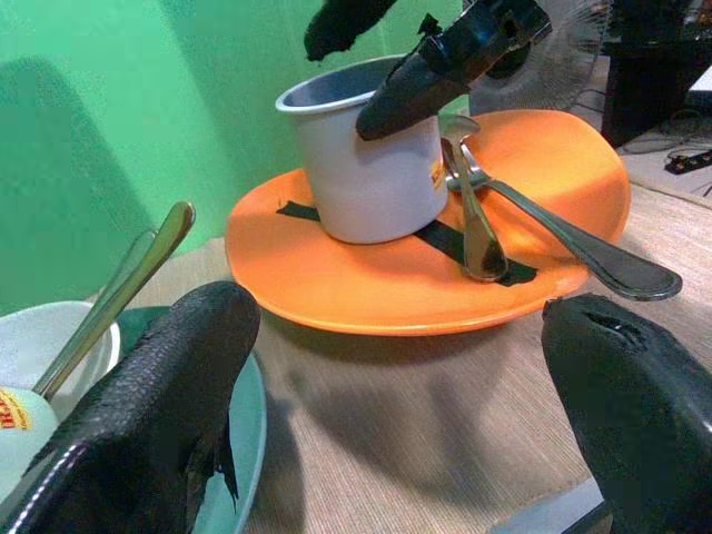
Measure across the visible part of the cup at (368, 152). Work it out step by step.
Real span ≈ 6.9 cm
Opposite edges: (307, 177), (437, 126)
Span in the image = √((437 - 307)² + (177 - 126)²) = 140 px
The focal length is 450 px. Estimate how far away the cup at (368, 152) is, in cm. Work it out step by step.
Distance from the camera = focal length × real span / span in the image = 450 × 6.9 / 140 = 22.2 cm
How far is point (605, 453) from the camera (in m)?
0.08
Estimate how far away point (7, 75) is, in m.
0.29
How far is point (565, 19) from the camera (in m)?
0.72
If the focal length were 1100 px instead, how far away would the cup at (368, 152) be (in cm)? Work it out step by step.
Distance from the camera = focal length × real span / span in the image = 1100 × 6.9 / 140 = 54.2 cm
